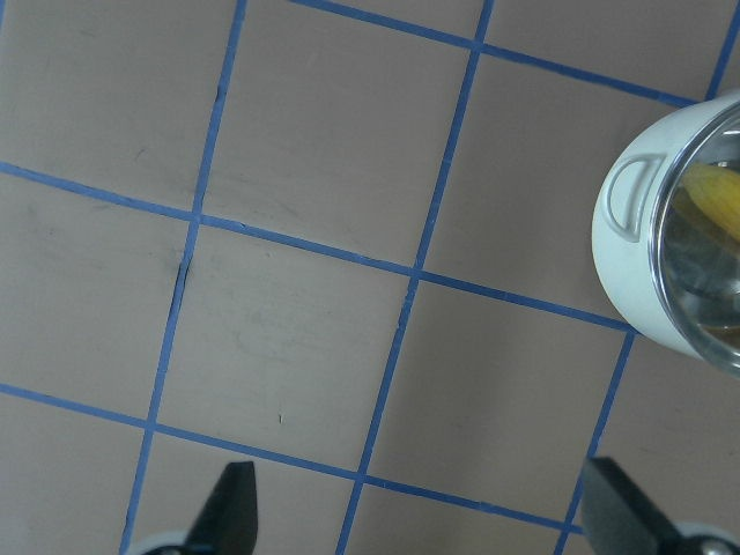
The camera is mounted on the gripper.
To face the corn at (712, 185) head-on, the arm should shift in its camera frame up.
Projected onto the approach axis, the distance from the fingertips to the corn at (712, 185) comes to 32 centimeters.
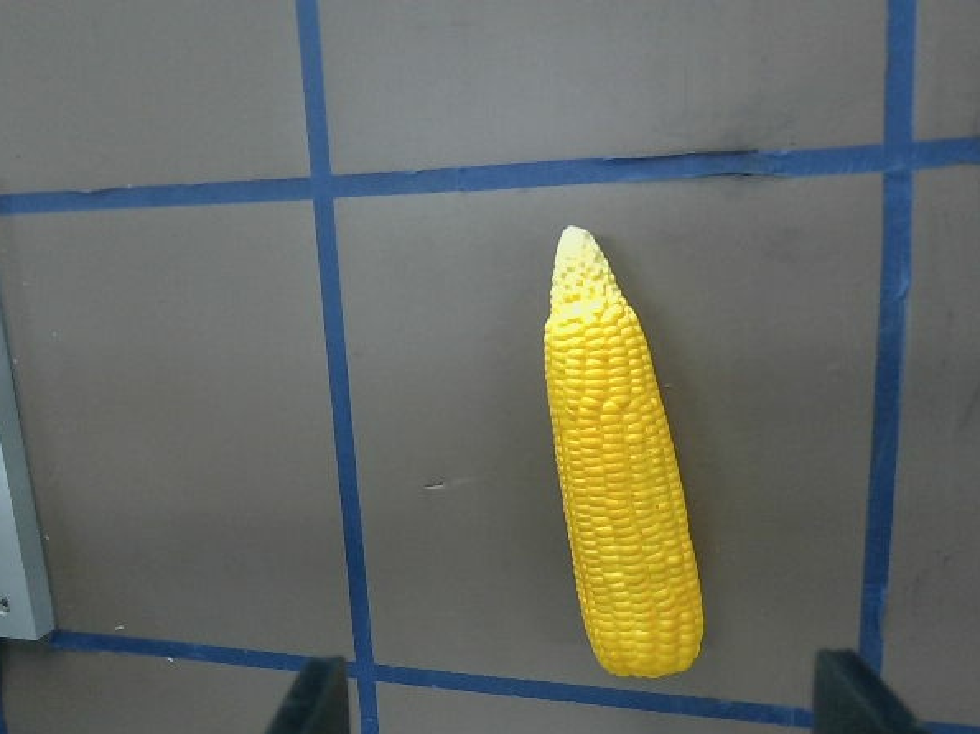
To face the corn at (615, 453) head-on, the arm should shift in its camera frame up.
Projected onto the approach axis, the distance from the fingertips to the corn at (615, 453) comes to 13 centimeters.
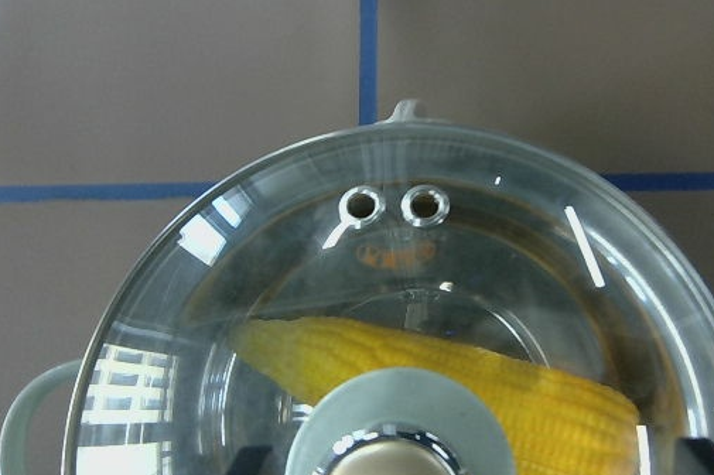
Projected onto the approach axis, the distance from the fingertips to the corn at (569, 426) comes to 10 centimeters.
